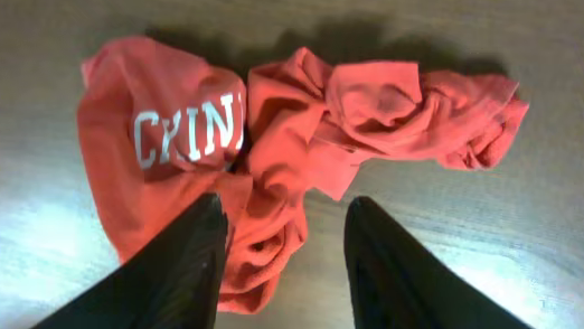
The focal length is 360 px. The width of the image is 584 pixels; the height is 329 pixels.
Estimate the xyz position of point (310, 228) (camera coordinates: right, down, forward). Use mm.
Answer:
(17, 59, 334)

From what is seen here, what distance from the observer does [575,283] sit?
301mm

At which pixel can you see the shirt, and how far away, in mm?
(377, 113), 266 mm

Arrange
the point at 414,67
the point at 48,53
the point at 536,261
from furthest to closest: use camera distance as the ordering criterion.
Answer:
the point at 48,53 > the point at 536,261 > the point at 414,67

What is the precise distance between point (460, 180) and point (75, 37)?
15.10 inches

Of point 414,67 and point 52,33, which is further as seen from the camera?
point 52,33

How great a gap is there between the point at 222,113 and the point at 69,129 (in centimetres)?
20.1

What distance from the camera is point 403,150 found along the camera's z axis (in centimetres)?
27.7

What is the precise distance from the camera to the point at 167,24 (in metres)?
0.331

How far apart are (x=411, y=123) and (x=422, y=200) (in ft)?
0.267

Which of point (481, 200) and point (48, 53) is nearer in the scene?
point (481, 200)

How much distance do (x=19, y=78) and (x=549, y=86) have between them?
0.493m

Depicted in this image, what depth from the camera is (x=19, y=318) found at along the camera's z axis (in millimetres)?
412

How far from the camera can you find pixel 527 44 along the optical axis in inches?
11.08

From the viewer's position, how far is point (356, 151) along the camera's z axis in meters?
0.288

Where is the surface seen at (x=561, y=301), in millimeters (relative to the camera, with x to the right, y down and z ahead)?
(223, 113, 305)

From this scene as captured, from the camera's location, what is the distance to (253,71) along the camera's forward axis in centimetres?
29.6

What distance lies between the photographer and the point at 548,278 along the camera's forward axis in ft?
0.997
